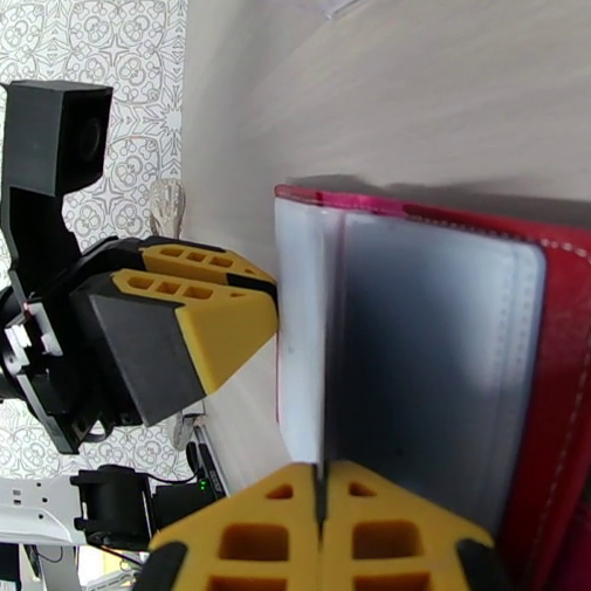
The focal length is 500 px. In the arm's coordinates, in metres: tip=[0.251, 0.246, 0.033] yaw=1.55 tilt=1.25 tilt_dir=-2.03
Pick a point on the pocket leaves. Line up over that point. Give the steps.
Pocket leaves: at (425, 372)
Spot straight below the gripper: (408, 470)
Gap right in the image ≈ 0.004 m
Gap up in the image ≈ 0.024 m
Image right, in the arm's axes = (cos(yaw), sin(yaw)) = (cos(1.55), sin(1.55)) = (0.021, 1.000)
Image up, in the arm's axes = (-sin(yaw), cos(yaw)) = (-1.000, 0.021)
Move = gap right * image right + gap up * image up = 0.004 * (0.021, 1.000) + 0.024 * (-1.000, 0.021) = (-0.024, 0.005) m
New position = tip + move = (0.251, 0.246) + (-0.024, 0.005) = (0.227, 0.251) m
Distance to move = sqrt((-0.024)^2 + 0.005^2) = 0.025 m
Lined up already (within 0.02 m)? 0.025 >= 0.02, so no
